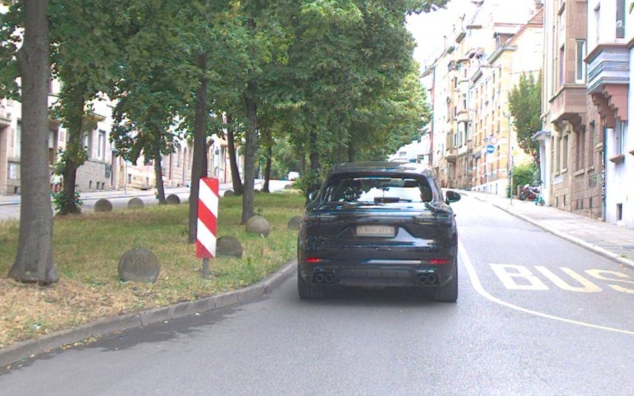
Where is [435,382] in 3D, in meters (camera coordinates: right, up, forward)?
(0.90, -1.33, 8.19)

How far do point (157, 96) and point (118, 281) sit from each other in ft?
37.6

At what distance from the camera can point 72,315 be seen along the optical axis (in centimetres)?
1041

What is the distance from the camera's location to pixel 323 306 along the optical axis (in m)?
12.8

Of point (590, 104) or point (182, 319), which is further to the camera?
point (590, 104)

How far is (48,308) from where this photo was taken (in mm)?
10470

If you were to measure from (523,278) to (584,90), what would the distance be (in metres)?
27.5

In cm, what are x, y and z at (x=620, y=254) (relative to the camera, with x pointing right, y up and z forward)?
(597, -105, 2108)

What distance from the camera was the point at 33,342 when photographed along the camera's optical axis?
30.0 ft

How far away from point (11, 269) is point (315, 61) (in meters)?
12.7

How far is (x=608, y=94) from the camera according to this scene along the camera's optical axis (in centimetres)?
3394

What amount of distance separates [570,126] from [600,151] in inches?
319

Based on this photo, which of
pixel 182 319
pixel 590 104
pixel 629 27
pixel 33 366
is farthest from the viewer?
pixel 590 104

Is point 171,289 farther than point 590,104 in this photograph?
No

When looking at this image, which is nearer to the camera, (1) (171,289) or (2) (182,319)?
(2) (182,319)

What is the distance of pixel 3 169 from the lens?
48783 mm

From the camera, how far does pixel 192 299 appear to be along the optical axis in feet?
40.1

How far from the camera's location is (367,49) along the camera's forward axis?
79.0ft

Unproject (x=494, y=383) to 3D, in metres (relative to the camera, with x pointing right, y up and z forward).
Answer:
(1.35, -1.34, 8.21)

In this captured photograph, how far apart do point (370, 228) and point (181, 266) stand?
142 inches

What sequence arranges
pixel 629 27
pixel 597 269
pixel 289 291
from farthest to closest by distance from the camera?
pixel 629 27
pixel 597 269
pixel 289 291

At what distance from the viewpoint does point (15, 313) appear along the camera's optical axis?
976cm

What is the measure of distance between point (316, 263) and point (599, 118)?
95.4 feet
